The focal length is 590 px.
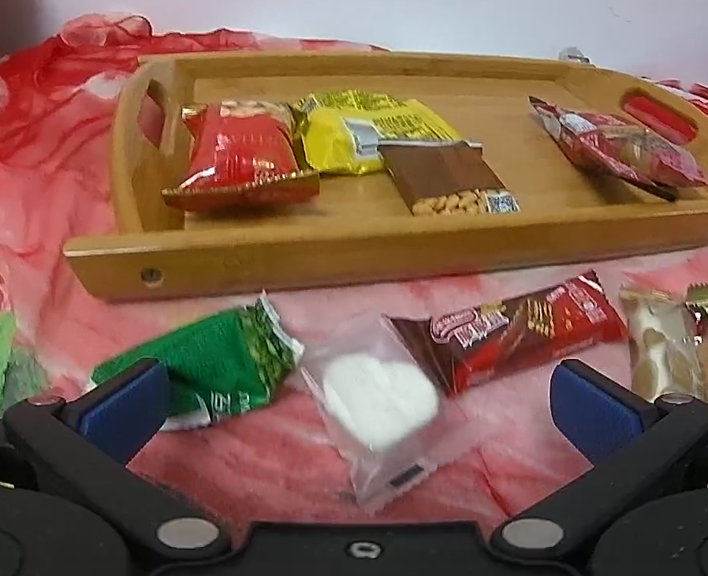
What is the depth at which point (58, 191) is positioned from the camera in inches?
10.41

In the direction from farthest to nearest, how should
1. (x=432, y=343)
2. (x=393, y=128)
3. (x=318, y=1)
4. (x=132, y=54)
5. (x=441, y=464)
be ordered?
1. (x=318, y=1)
2. (x=132, y=54)
3. (x=393, y=128)
4. (x=432, y=343)
5. (x=441, y=464)

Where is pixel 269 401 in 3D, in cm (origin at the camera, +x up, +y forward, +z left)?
(-3.5, 18.0, 2.6)

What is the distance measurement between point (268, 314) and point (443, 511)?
8.2 centimetres

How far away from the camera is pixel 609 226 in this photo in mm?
241

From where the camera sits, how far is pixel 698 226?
10.11 inches

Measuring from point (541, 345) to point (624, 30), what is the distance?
1.911 ft

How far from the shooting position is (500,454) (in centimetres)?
17.6

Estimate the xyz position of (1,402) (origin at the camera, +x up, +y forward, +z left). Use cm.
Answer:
(-4.2, 17.2, 11.9)

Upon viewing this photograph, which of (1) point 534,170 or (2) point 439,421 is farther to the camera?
(1) point 534,170

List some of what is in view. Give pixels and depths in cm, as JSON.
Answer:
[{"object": "white sweet", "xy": [380, 402], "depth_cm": 16.8}, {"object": "brown peanut pack", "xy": [447, 185], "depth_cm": 26.0}, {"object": "pale bar", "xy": [660, 355], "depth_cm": 19.2}, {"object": "wooden tray", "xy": [289, 256], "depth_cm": 21.5}, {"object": "green packet", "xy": [218, 367], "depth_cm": 17.1}, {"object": "yellow pack", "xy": [360, 126], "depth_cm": 29.5}]

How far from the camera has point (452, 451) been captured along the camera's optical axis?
173 millimetres

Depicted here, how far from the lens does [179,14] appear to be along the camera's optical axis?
1.893 feet

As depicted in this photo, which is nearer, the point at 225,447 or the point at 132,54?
the point at 225,447

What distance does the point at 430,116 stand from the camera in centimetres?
32.0

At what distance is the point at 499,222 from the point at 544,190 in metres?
0.080

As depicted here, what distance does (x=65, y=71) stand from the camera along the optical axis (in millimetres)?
464

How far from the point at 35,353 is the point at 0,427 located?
11.3cm
